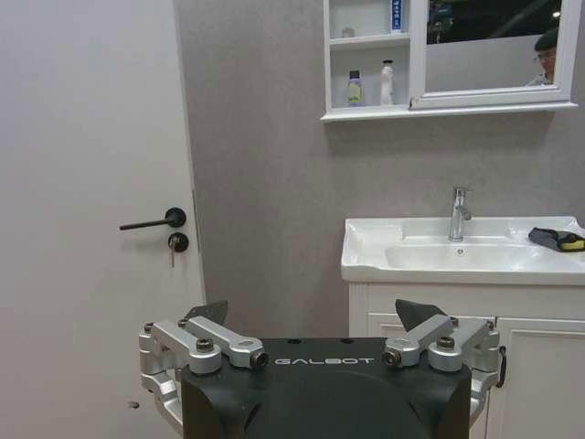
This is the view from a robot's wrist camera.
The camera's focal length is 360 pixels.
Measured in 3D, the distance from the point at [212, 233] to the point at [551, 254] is 121.6 cm.
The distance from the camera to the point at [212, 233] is 151.3 cm.
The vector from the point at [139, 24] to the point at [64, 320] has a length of 77.0 cm.
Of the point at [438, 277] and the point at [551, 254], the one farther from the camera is the point at [551, 254].
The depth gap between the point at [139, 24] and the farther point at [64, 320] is 14.1 cm.
